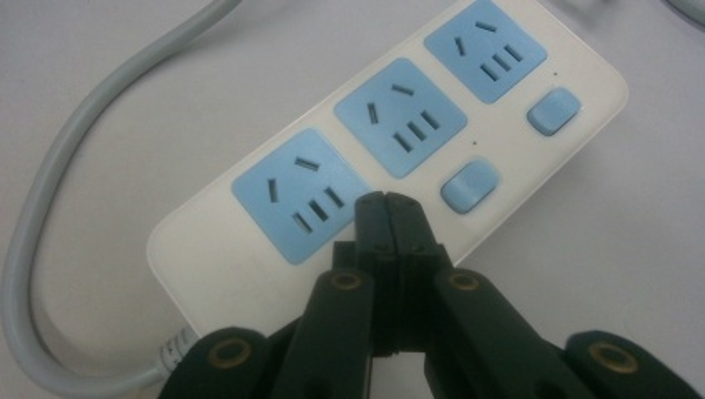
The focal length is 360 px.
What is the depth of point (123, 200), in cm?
14.3
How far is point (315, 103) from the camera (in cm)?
15.7
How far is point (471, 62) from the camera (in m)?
0.128
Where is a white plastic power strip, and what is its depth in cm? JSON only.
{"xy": [531, 175], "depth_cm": 11.8}
